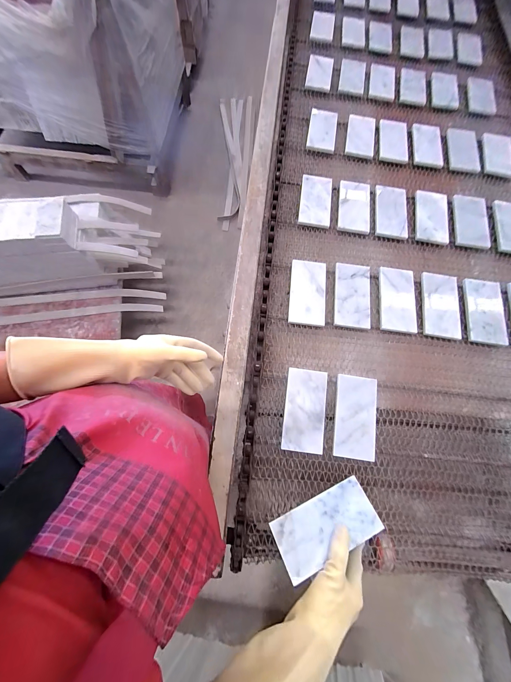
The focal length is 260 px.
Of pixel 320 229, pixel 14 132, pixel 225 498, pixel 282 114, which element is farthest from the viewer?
pixel 14 132

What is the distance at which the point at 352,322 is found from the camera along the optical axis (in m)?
0.574

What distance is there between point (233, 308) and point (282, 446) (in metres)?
0.304

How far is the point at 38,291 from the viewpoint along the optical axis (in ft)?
3.923

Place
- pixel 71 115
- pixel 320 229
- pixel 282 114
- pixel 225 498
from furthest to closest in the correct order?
pixel 71 115, pixel 282 114, pixel 320 229, pixel 225 498

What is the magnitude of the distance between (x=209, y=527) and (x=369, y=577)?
1595mm

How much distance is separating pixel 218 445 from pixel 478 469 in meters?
0.524

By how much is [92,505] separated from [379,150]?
1.037 metres

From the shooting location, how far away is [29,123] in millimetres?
1572

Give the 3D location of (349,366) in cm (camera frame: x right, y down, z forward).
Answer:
(20.6, 5.6, 56.6)

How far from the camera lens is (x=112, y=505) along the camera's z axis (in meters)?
0.190

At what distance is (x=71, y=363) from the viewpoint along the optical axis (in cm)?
34.6

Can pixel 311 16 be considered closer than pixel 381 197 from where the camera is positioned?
No

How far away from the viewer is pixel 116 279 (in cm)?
122.5

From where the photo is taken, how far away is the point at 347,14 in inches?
42.35

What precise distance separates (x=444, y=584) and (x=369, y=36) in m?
2.365

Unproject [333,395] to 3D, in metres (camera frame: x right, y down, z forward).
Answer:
(0.164, 0.115, 0.546)

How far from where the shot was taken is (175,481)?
247 millimetres

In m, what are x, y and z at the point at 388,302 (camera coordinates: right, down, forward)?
(0.309, -0.089, 0.603)

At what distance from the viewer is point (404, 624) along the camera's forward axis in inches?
44.79

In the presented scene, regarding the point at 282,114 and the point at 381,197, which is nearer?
the point at 381,197

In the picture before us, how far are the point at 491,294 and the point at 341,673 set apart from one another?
131.7 centimetres

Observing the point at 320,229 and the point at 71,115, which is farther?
the point at 71,115
